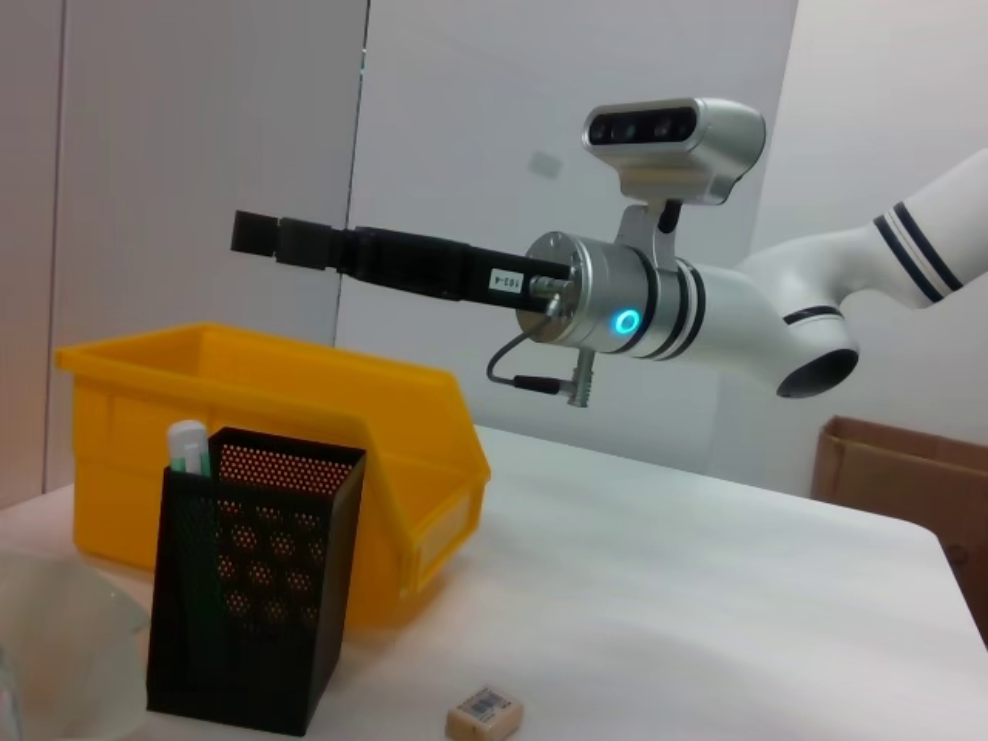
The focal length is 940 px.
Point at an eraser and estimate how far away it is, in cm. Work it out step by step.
Position in the image: (482, 713)
Edge pixels: (446, 713), (522, 713)
Span in pixels = 522 - 446 = 76 px
Physical span: about 3.6 cm
Distance = focal length * physical span / span in pixels = 940 * 3.6 / 76 = 44.5 cm
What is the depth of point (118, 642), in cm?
36.7
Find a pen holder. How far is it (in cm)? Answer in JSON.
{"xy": [255, 579], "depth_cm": 39.4}
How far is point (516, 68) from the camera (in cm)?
90.9
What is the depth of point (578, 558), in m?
0.645
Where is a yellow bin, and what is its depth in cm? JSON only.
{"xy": [294, 411], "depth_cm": 47.3}
